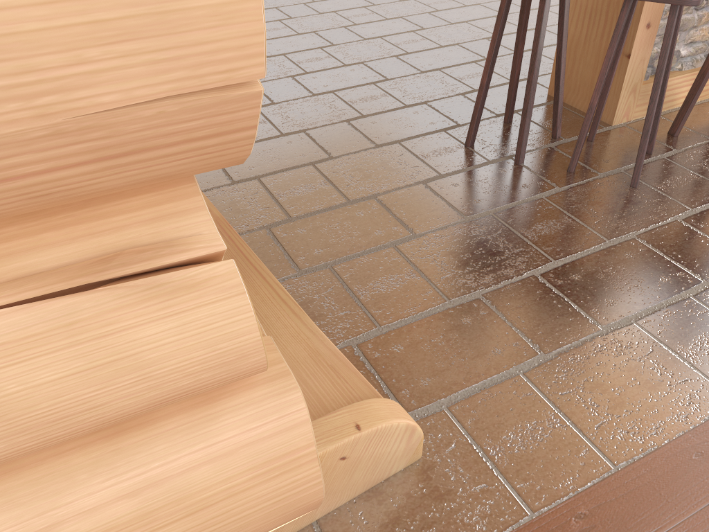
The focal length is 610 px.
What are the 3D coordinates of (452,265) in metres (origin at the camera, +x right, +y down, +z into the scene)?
(0.40, 0.00, 2.49)

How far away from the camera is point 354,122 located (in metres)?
3.57

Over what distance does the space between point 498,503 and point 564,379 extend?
0.53 m

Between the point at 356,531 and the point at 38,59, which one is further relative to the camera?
the point at 356,531

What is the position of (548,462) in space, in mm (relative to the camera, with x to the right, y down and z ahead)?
(554, 560, 1753)

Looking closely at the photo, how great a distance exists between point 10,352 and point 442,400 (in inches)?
58.8

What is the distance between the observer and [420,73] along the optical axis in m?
4.19

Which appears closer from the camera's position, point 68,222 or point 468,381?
point 68,222

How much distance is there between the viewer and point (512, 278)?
2.41 metres

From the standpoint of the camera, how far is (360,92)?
3.94m

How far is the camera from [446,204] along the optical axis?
2854 millimetres

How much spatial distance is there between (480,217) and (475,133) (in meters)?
0.72

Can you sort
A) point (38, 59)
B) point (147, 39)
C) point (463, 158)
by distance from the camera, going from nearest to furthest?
point (38, 59)
point (147, 39)
point (463, 158)

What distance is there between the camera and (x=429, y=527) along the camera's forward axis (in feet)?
5.26

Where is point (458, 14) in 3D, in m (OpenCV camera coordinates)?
(0.90, -2.17, 5.30)

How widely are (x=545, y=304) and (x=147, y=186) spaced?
186 centimetres

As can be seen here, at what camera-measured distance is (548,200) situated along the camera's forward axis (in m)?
2.87

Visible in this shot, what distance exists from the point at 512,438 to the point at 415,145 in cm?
192

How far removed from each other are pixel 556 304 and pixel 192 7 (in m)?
2.05

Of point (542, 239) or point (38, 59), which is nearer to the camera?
point (38, 59)

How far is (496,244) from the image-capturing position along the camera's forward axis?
260 cm

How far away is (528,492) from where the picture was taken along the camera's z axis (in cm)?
168

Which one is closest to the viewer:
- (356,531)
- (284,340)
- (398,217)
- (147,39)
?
(147,39)
